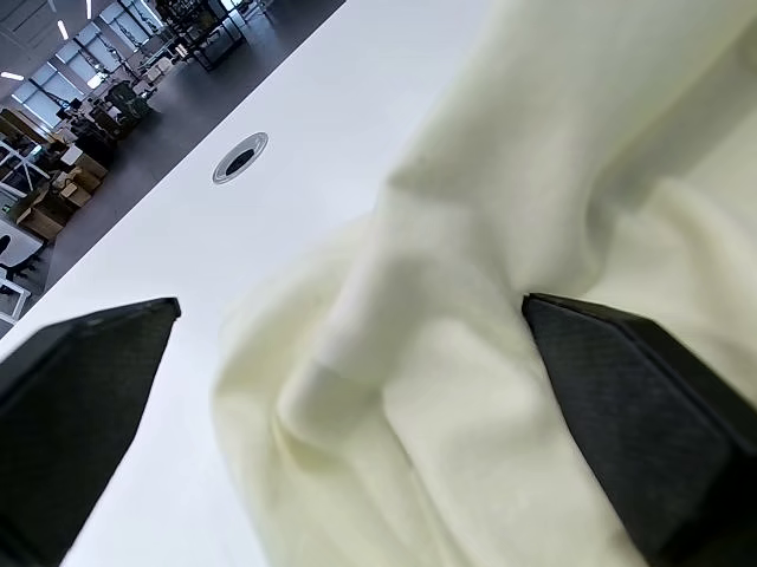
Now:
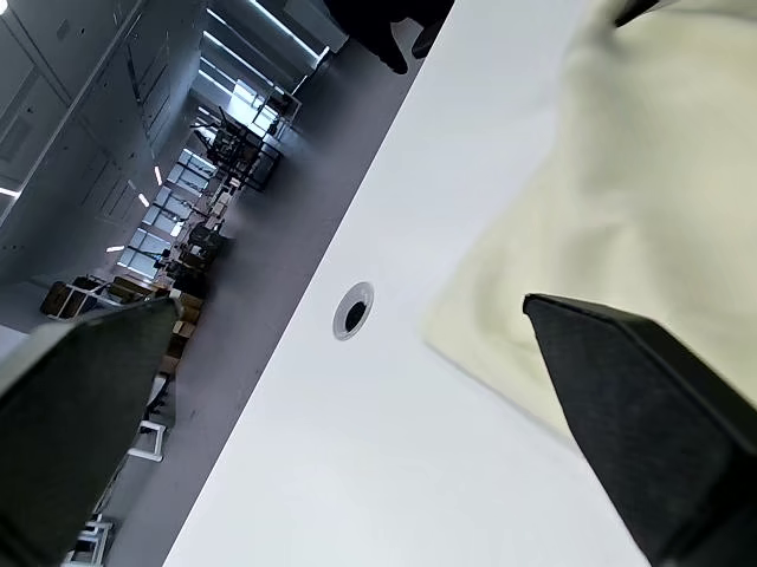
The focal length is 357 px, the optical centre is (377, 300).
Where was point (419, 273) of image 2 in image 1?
[318, 124]
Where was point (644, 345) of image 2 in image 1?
on the gripper
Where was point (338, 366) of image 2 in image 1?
[203, 206]
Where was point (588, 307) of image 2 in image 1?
on the gripper
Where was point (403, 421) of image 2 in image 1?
[242, 247]
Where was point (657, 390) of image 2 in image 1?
on the gripper
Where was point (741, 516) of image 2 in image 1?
on the gripper
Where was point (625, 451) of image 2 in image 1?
on the gripper
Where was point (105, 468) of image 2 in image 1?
on the gripper
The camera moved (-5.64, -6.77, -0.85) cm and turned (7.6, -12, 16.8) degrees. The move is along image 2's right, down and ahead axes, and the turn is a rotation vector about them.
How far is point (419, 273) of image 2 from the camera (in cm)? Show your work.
Match in image 1: (318, 124)
Lens distortion: small
Corrected for the turn = (318, 124) rotated by (-7.6, 12, -16.8) degrees = (355, 194)
Shift in y = 194 - 273 = -79 px
Pixels from centre = 194 - 300 = -106 px
Depth = (focal length · move down - pixels from centre · move ahead) / shift = (357 · (-6.77) - (-106) · (-0.85)) / (-79) = (-2416.89 - 90.1) / (-79) = -2506.99 / (-79) = 31.7 cm
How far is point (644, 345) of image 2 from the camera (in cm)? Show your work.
Match in image 1: it moves with the camera, so can't triangulate
Depth ≈ 5.8 cm
